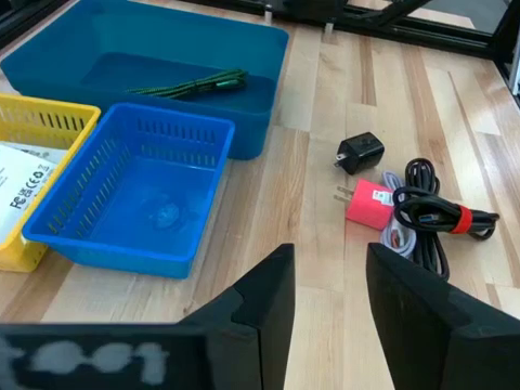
Q: lateral offset of the small black plug seen at (361, 150) from the end effector's fingertips. No need to be exact.
right 2 inches

Are my finger tips less than 20 inches off from the red strap?
yes

Compute the distance along the gripper's forward axis from the finger tips to the small black plug seen at (361, 150). No need to be exact.
11 inches

